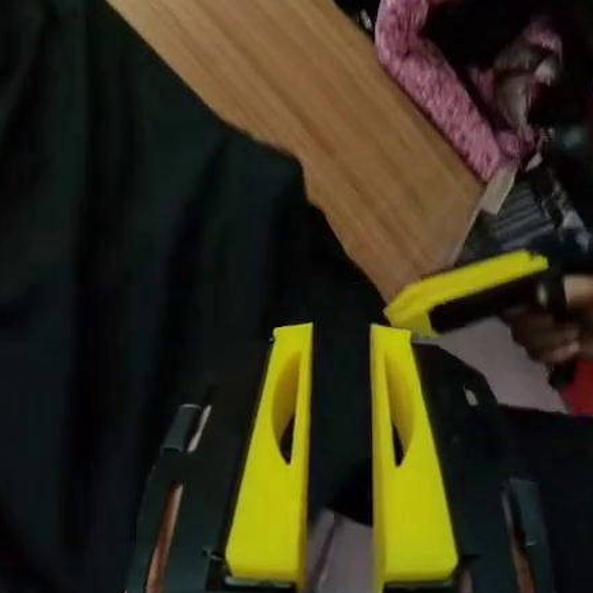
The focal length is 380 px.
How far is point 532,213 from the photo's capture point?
1.502 meters

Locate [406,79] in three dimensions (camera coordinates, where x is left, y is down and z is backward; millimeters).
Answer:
(-216, -453, -710)

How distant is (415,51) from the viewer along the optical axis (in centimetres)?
70.4

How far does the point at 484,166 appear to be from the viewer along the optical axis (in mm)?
773

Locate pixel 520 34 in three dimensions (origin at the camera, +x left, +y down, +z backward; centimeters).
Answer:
(-48.2, -61.5, -67.1)

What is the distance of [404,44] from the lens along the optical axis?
27.15 inches

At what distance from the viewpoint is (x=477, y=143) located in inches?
30.14

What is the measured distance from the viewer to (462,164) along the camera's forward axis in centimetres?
76.2

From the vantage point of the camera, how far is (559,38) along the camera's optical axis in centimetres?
63.5

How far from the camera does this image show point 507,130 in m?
0.850

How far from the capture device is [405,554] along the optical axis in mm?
57
